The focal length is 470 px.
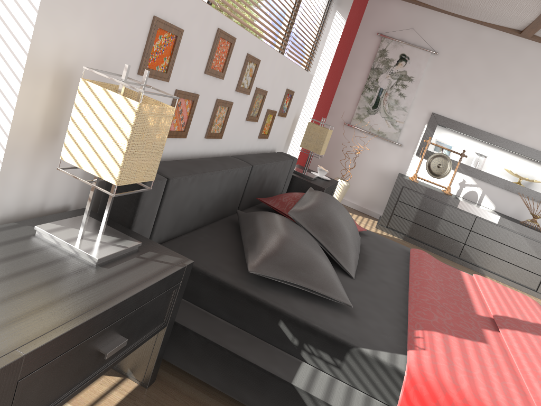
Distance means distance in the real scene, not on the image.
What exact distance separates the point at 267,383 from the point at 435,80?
4.61 metres

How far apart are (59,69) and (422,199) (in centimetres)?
423

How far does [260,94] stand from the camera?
2766mm

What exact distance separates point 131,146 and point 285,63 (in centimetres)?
205

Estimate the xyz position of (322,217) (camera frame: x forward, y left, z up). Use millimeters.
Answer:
(2255, -250, -67)

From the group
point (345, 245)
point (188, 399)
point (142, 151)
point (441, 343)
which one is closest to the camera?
point (142, 151)

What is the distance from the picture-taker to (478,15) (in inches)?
176

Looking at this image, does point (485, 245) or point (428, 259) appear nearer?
point (428, 259)

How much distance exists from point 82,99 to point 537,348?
79.6 inches

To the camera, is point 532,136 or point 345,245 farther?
point 532,136

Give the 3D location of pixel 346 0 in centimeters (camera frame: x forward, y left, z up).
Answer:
(461, -75, 199)

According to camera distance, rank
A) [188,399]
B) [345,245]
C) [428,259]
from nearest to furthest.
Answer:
[188,399] < [345,245] < [428,259]

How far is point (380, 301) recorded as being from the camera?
202cm

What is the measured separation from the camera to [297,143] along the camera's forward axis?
4.93 metres

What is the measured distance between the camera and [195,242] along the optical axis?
1.90 meters

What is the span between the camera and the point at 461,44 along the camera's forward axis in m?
5.09

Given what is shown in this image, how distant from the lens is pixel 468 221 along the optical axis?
4765mm

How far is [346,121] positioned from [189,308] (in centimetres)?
429

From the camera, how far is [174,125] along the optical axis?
193cm

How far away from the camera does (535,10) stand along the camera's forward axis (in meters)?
3.89

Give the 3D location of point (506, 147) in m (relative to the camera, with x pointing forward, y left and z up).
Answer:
(5.07, -2.55, 0.60)

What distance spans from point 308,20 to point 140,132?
3549 mm

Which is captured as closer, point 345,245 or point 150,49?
point 150,49
